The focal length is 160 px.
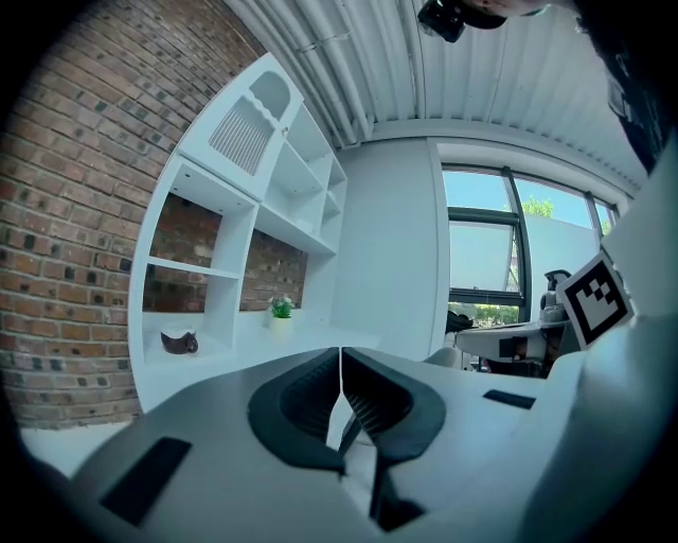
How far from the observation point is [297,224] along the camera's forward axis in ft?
2.384

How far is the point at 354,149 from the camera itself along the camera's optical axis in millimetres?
1553

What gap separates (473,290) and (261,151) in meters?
1.804

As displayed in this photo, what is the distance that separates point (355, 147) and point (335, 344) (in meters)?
1.953

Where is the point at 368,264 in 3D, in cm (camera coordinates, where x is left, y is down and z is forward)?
(-24.0, -5.6, 128.7)

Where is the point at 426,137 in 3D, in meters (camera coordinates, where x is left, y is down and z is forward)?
(-0.948, -1.451, 1.298)

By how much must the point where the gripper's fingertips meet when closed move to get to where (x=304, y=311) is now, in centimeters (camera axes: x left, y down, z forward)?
(25.7, 23.9, 102.8)

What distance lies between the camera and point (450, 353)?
1.886 ft

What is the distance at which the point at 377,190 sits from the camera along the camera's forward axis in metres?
1.372

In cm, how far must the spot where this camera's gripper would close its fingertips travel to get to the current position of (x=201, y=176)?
50.5

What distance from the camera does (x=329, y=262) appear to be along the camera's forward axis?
1.121m

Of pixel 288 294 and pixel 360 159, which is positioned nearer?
pixel 288 294

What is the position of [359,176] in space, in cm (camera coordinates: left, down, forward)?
(-21.1, -95.2, 146.1)

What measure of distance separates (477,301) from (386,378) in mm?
1700

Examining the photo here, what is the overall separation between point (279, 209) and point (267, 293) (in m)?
0.513

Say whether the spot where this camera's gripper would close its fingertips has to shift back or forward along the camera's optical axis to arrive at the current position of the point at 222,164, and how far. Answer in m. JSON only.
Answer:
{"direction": "forward", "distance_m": 0.217}

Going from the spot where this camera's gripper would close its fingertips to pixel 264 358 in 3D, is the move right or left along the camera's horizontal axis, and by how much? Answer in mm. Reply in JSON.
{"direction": "left", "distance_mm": 235}

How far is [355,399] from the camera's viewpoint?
8.6 centimetres

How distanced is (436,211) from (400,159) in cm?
67.0

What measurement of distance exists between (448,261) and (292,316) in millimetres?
1229

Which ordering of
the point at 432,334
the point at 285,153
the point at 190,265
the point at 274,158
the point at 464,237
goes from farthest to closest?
the point at 464,237
the point at 432,334
the point at 285,153
the point at 274,158
the point at 190,265

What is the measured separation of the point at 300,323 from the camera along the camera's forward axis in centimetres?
96.7

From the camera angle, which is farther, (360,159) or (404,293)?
(360,159)

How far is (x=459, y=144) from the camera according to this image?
117.0cm

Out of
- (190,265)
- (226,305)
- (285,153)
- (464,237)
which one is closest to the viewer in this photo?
(190,265)

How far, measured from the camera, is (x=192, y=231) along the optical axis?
50.8 cm

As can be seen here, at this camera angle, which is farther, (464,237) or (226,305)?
(464,237)
